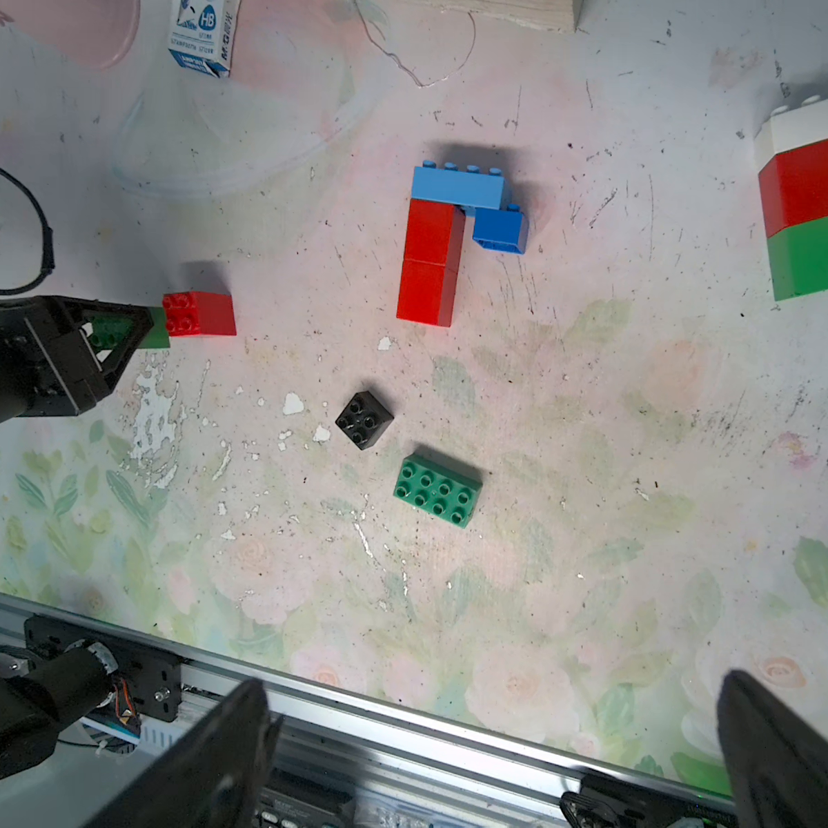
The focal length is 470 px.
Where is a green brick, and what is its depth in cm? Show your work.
Pixel: (432, 487)
Edge pixels: (399, 473), (474, 507)
Size in the image = √((474 − 399)² + (507 − 473)²) = 82 px
Physical size ≈ 6.4 cm
Distance from the camera = focal length × physical size ÷ size in the image = 470 × 6.4 ÷ 82 = 36.7 cm
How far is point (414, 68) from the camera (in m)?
0.347
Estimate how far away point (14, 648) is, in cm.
51.4
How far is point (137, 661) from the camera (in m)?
0.485
